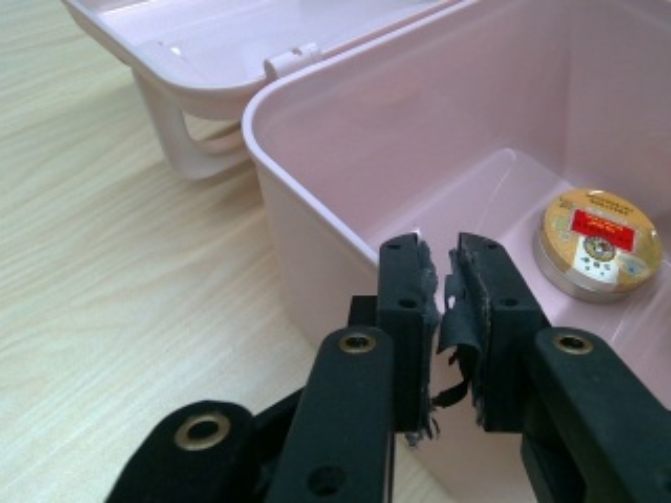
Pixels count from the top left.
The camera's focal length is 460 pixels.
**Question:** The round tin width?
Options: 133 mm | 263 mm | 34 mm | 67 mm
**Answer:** 67 mm

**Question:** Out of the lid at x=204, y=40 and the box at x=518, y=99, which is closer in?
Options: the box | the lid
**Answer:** the lid

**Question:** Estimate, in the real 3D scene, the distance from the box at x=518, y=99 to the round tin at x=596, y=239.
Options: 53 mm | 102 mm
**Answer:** 102 mm

